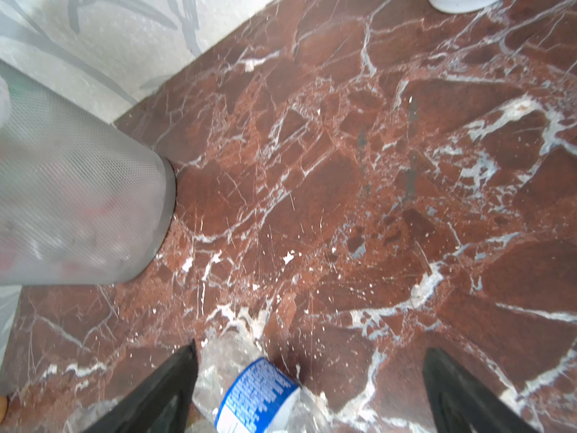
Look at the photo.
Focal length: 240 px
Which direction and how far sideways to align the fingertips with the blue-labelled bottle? left by 0.039 m
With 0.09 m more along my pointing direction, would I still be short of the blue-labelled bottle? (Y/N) N
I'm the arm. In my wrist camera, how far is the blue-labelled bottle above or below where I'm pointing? down by 0.110 m
